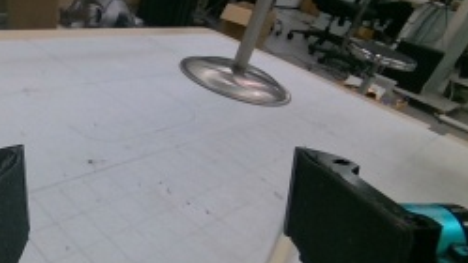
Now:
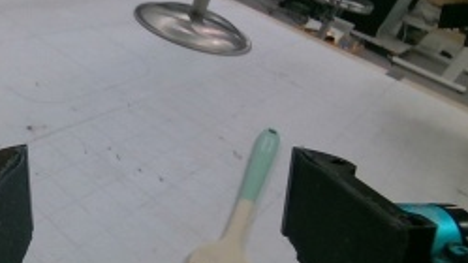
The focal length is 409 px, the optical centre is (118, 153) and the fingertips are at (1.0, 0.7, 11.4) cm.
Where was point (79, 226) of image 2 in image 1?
[136, 247]
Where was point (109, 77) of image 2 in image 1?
[159, 122]
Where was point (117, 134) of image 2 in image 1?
[167, 171]
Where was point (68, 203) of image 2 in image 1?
[125, 227]
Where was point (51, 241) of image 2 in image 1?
[112, 257]
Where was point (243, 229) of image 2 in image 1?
[285, 260]
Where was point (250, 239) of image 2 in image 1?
out of view
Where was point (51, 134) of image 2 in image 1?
[109, 168]
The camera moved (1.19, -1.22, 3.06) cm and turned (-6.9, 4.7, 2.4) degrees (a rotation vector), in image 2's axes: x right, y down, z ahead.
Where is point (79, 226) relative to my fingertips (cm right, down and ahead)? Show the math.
Same point in image 1: (136, 247)
Lens distortion: small
Without the rotation = (136, 247) rotated by (6.9, -4.7, -2.4) degrees = (105, 196)
Shift in y = 196 - 226 = -30 px
Pixels from centre = 196 - 153 = 43 px
Depth = (focal length * move down - pixels from centre * move ahead) / shift = (409 * (-1.22) - 43 * 3.06) / (-30) = (-498.98 - 131.58) / (-30) = -630.56 / (-30) = 21.0 cm
Right of the camera = (x - centre x) * depth / focal length = (79 - 118) * 21.0 / 409 = -2.0 cm
Down from the camera = (y - centre y) * depth / focal length = (226 - 153) * 21.0 / 409 = 3.7 cm
Offset = (right, down, depth) - fingertips = (-2.0, 3.7, 21.0) - (1.0, 0.7, 11.4) = (-3.0, 3.0, 9.6) cm
Between the fingers? no
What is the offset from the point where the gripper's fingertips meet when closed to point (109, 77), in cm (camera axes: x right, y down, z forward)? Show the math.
Same point in image 1: (159, 122)
Lens distortion: small
Without the rotation = (159, 122) rotated by (6.9, -4.7, -2.4) degrees = (123, 71)
Shift in x = 123 - 109 = 14 px
Pixels from centre = 123 - 118 = 5 px
Depth = (focal length * move right - pixels from centre * move ahead) / shift = (409 * 1.19 - 5 * 3.06) / 14 = (486.71 - 15.3) / 14 = 471.41 / 14 = 33.7 cm
Right of the camera = (x - centre x) * depth / focal length = (109 - 118) * 33.7 / 409 = -0.7 cm
Down from the camera = (y - centre y) * depth / focal length = (77 - 153) * 33.7 / 409 = -6.3 cm
Offset = (right, down, depth) - fingertips = (-0.7, -6.3, 33.7) - (1.0, 0.7, 11.4) = (-1.7, -7.0, 22.3) cm
Between the fingers? no
